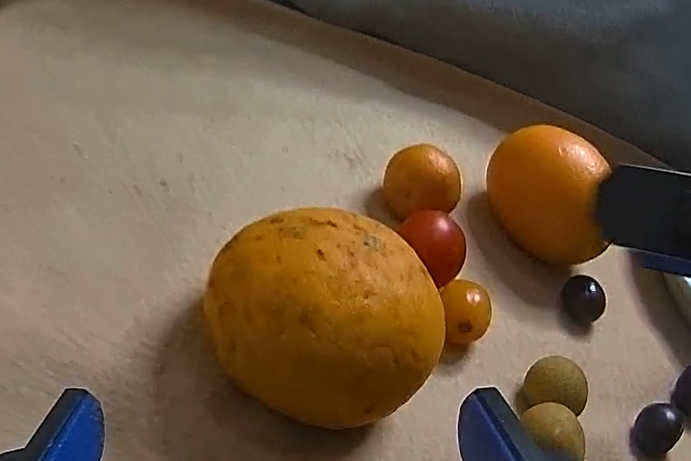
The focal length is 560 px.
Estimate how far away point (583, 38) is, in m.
0.31
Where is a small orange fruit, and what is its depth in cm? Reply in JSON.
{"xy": [543, 174], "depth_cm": 23.8}
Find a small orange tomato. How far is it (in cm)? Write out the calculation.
Location: (466, 301)
Opposite edges: (463, 279), (471, 343)
Apparent size = √((471 - 463)² + (343 - 279)²) = 64 px
True size ≈ 2.5 cm
Depth = focal length × true size / apparent size = 560 × 2.5 / 64 = 21.9 cm
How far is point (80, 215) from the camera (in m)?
0.20
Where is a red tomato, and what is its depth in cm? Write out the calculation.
Location: (431, 231)
Opposite edges: (416, 211), (458, 271)
Apparent size = √((458 - 416)² + (271 - 211)²) = 73 px
True size ≈ 3.0 cm
Depth = focal length × true size / apparent size = 560 × 3.0 / 73 = 23.0 cm
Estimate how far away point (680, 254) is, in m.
0.09
